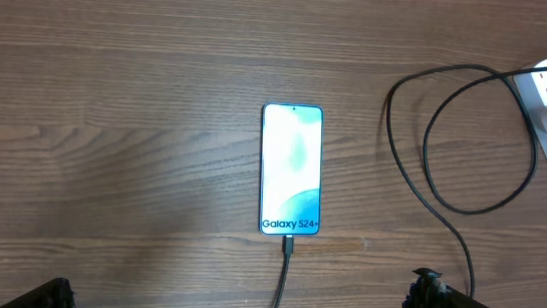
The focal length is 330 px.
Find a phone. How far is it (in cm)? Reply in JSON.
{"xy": [292, 120], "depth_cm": 39.4}
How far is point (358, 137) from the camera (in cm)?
41.8
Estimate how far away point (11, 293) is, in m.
0.352
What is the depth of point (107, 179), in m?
0.367
